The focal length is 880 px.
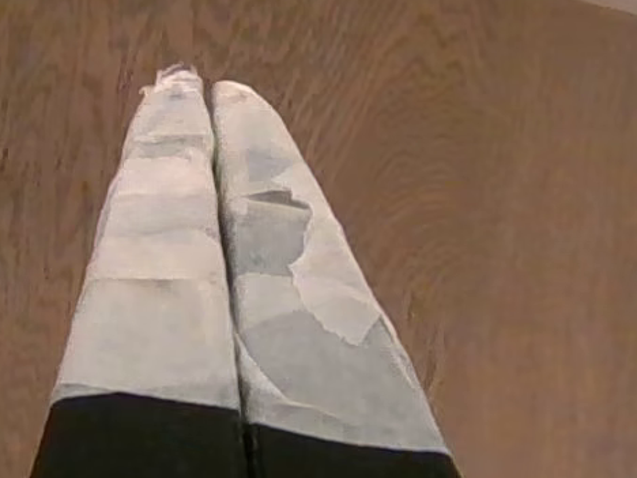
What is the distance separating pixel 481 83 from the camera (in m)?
0.844

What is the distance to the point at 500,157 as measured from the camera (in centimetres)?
84.4

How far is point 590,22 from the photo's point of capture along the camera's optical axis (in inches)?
34.66

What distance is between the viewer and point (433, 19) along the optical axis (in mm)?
834

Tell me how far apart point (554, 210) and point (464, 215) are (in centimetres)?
8.5

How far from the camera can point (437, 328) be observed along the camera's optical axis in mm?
816

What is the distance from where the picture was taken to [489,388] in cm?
82.6

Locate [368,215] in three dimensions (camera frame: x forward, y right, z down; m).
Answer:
(0.803, 0.041, -0.022)

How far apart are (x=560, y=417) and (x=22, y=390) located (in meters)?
0.466

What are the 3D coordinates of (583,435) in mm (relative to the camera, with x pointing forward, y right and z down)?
(848, 222, 167)

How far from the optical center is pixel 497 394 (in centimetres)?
82.8

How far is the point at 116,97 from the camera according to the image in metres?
0.737

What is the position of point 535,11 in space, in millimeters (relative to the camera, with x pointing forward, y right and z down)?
(864, 199, -215)

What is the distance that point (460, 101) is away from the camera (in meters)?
0.837

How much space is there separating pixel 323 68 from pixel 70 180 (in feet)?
0.816
